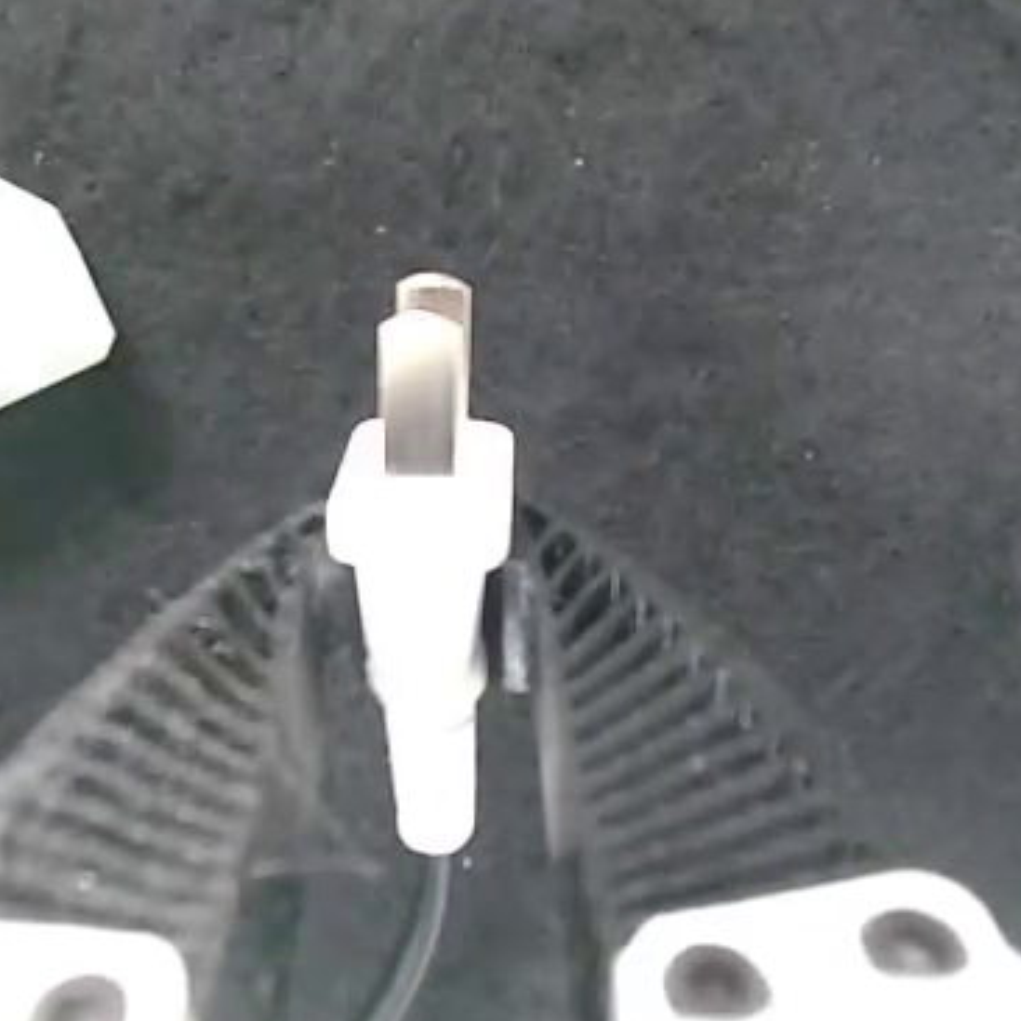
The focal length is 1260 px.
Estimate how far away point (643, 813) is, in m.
0.088
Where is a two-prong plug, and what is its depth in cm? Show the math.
Position in the image: (425, 528)
Edges: (330, 550), (490, 572)
Size in the image = √((490 - 330)² + (572 - 550)²) = 162 px
Real size ≈ 1.5 cm
Depth = focal length · real size / size in the image = 1260 · 1.5 / 162 = 11.7 cm
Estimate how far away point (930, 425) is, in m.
0.157
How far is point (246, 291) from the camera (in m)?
0.154
